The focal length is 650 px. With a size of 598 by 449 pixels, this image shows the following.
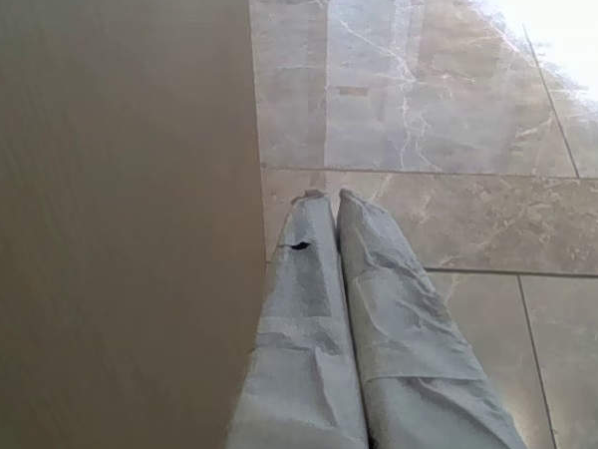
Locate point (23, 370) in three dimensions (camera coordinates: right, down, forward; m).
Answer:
(-0.096, 0.051, 0.222)

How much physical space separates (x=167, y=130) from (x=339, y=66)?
1.171 meters

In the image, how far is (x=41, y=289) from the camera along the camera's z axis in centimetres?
23.5

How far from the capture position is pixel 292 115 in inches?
54.56

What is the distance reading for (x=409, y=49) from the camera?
1588mm

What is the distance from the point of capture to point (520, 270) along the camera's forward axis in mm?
1056

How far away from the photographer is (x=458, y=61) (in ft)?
5.069

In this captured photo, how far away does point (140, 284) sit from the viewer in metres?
0.365

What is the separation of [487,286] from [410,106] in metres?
0.515

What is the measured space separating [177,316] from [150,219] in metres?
0.103

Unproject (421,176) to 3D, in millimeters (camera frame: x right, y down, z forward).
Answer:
(227, -89, 1234)

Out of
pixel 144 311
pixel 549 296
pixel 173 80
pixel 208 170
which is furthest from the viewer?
pixel 549 296

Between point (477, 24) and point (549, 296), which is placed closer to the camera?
point (549, 296)

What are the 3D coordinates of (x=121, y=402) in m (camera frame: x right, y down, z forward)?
(-0.092, 0.092, 0.331)

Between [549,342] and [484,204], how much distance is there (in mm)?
306

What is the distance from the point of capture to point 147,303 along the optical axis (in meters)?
0.380

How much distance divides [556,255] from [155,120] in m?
0.868

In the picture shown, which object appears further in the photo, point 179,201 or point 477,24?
point 477,24

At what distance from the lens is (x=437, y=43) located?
161.1 centimetres

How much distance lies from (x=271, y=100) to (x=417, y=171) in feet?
1.240

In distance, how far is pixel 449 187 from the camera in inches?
47.61

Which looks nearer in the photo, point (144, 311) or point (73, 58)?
point (73, 58)

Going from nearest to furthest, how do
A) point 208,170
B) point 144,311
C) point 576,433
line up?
point 144,311 → point 208,170 → point 576,433
